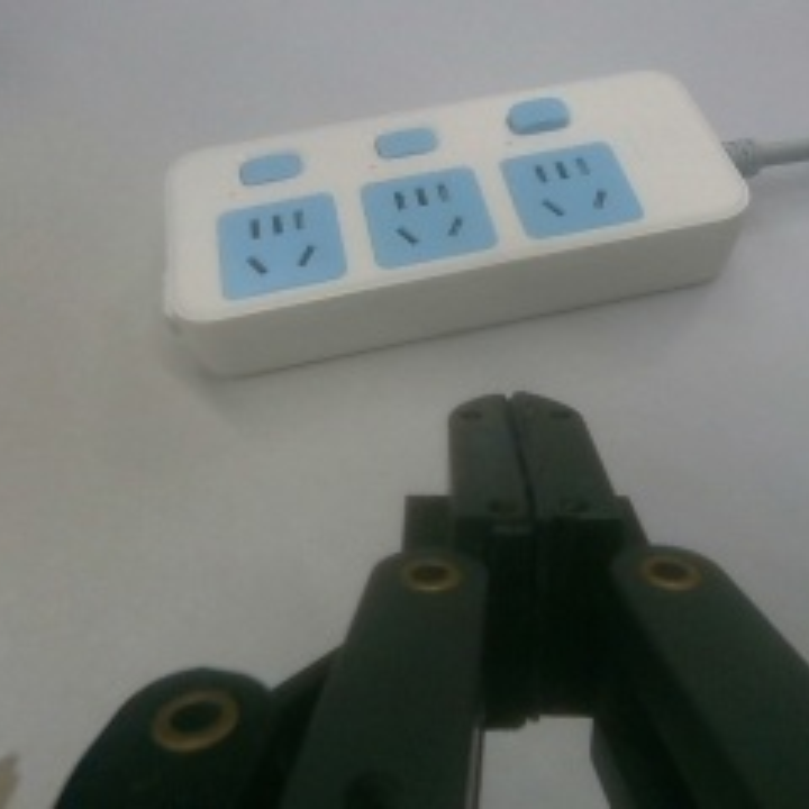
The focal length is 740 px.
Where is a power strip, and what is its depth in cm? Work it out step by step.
Location: (450, 217)
Edge pixels: (167, 272), (733, 166)
Span in pixels = √((733 - 167)² + (272 - 166)²) = 576 px
True span ≈ 16.5 cm
Depth = focal length × true span / span in pixels = 740 × 16.5 / 576 = 21.2 cm
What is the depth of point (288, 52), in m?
0.301
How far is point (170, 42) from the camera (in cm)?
30.9
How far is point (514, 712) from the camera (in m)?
0.083
